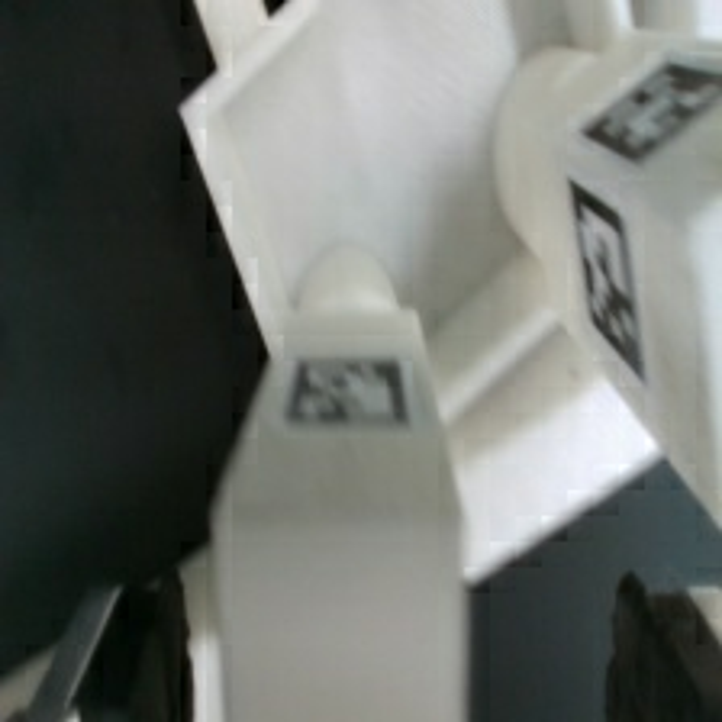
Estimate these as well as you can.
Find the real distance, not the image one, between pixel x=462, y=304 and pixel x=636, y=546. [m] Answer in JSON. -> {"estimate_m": 0.088}
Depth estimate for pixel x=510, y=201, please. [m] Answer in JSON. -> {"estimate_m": 0.150}
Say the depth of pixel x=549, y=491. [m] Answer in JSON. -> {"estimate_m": 0.146}
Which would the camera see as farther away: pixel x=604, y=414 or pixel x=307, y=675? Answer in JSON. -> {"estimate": "pixel x=604, y=414"}
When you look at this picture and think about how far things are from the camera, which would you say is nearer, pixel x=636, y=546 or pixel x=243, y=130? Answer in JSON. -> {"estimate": "pixel x=243, y=130"}
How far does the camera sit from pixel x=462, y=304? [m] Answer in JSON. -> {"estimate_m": 0.161}
